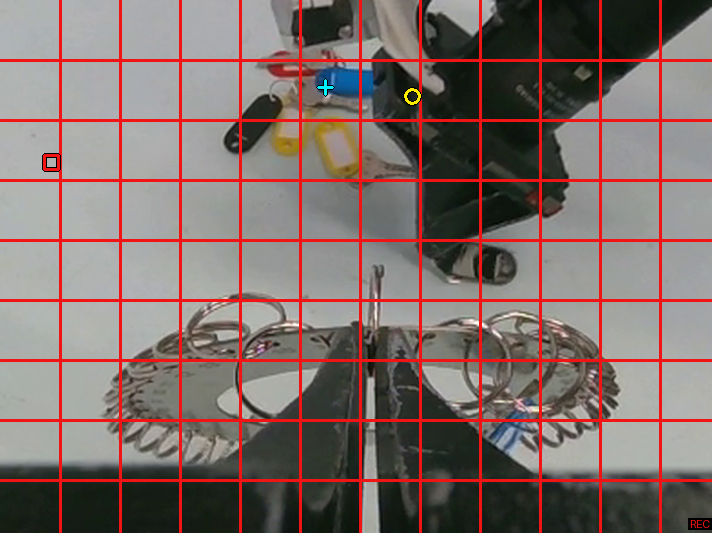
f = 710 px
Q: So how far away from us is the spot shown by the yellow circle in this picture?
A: 0.305 m
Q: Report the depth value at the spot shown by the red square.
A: 0.458 m
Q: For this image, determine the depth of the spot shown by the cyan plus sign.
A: 0.472 m
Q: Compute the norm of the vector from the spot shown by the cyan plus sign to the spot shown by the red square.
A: 0.183 m
